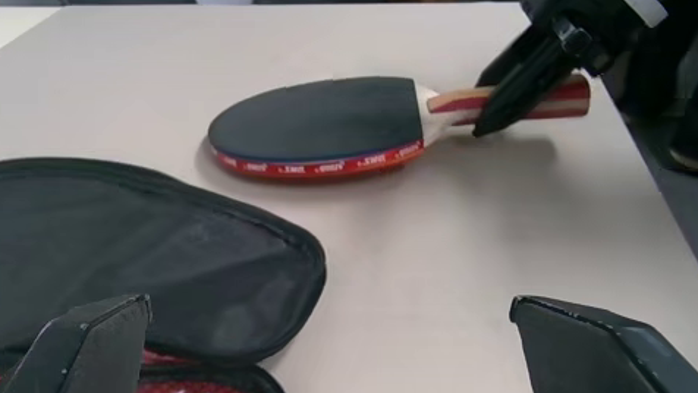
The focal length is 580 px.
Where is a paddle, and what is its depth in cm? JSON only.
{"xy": [321, 126], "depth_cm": 40.1}
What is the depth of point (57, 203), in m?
0.36
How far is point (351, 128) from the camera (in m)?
0.39
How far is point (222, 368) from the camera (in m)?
0.25
